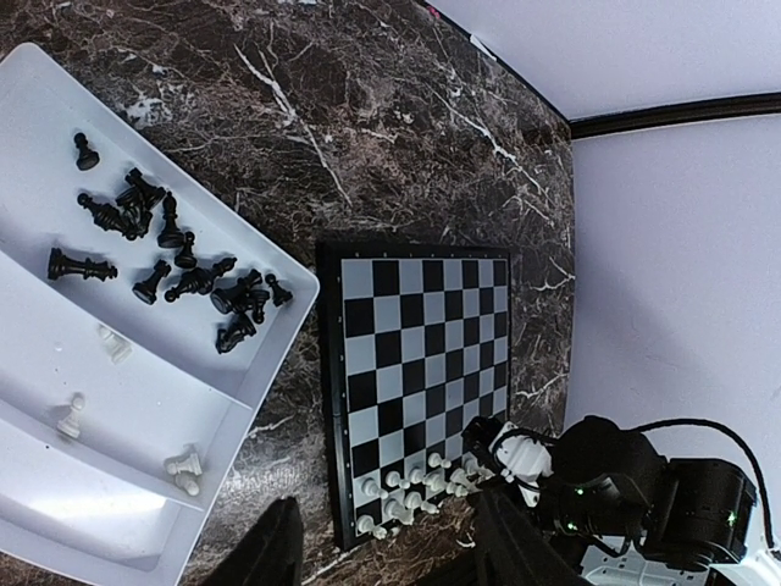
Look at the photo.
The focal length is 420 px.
The along-axis distance from the fingertips to the white tray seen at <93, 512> works out to 6.9 centimetres.
In the left-right direction, the board seen at <416, 316> is displaced from the claw by 3.0 centimetres to the right.
The white pawn seen at <68, 426> sits 22.1 centimetres from the gripper's fingertips.
Lining up the fingers on the white tray means moving them 19.7 centimetres to the left and 13.3 centimetres down.
Depth-wise, along the approach, the board seen at <416, 316> lies in front of the fingers by 29.1 centimetres.
